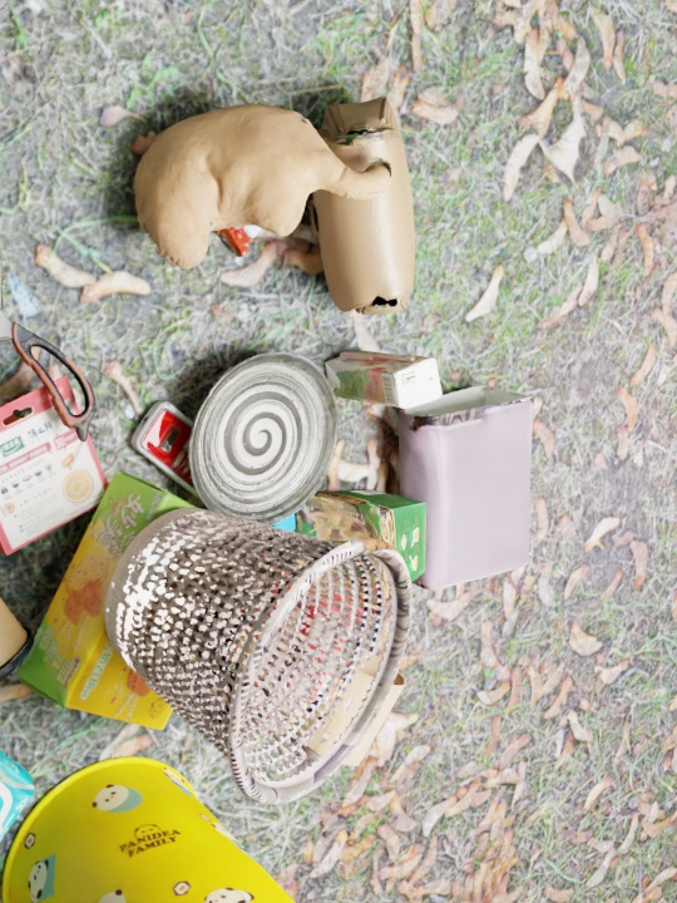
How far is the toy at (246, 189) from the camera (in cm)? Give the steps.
Edges: (153, 243), (388, 166)
Physical size ≈ 21.6 cm
Size in pixels = √((388 − 153)² + (243 − 166)²) = 247 px
Focal length ≈ 1150 px
Distance from the camera = focal length × physical size ÷ size in pixels = 1150 × 21.6 ÷ 247 = 100.6 cm
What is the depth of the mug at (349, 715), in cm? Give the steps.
Edges: (398, 663), (313, 767)
Physical size ≈ 14.3 cm
Size in pixels = √((398 − 313)² + (767 − 663)²) = 134 px
Distance from the camera = focal length × physical size ÷ size in pixels = 1150 × 14.3 ÷ 134 = 122.7 cm
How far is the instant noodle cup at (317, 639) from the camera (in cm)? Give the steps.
Edges: (250, 640), (403, 640)
Physical size ≈ 14.7 cm
Size in pixels = 403 − 250 = 153 px
Distance from the camera = focal length × physical size ÷ size in pixels = 1150 × 14.7 ÷ 153 = 110.5 cm
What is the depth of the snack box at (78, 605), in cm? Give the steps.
Edges: (179, 497), (79, 711)
Physical size ≈ 21.9 cm
Size in pixels = √((179 − 79)² + (711 − 497)²) = 236 px
Distance from the camera = focal length × physical size ÷ size in pixels = 1150 × 21.9 ÷ 236 = 106.7 cm
